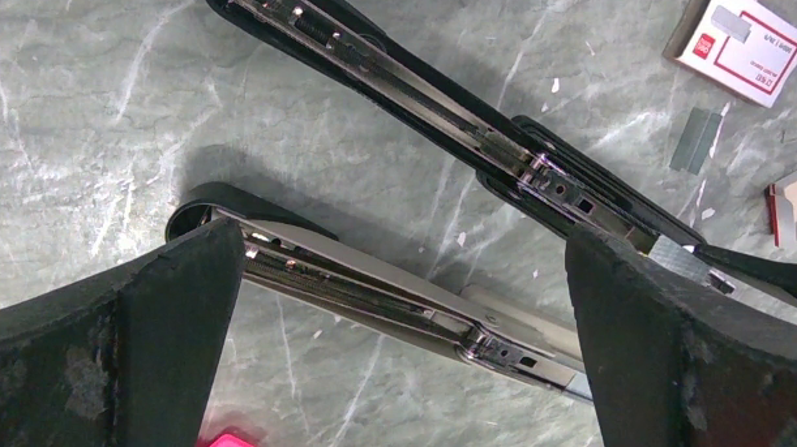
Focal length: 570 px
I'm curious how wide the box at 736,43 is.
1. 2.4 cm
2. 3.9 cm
2. 3.9 cm

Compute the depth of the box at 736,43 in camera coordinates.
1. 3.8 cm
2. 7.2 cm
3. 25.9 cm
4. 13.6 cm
3. 25.9 cm

